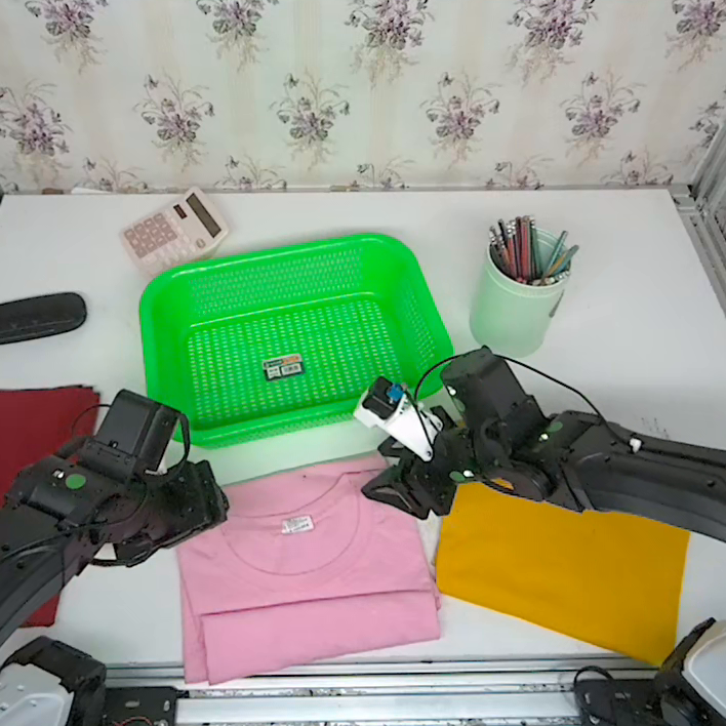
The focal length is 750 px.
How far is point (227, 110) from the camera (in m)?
1.157
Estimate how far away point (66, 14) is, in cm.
104.0
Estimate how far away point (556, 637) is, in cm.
80.9
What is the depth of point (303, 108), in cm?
116.6
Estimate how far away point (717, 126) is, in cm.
118.1
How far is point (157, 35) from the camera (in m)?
1.074
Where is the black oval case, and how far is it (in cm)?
(30, 316), 103.7 cm
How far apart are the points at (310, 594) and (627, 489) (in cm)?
39.1
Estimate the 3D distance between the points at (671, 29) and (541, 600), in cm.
77.9
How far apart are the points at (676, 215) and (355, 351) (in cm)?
59.1
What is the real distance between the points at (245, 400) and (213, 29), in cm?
51.9
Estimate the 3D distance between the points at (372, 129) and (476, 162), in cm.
18.7
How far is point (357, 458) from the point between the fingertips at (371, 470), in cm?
7.0
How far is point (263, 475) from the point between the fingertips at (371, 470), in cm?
14.4
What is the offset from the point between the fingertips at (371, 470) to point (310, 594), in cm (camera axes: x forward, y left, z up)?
-3.8, 7.0, -12.5
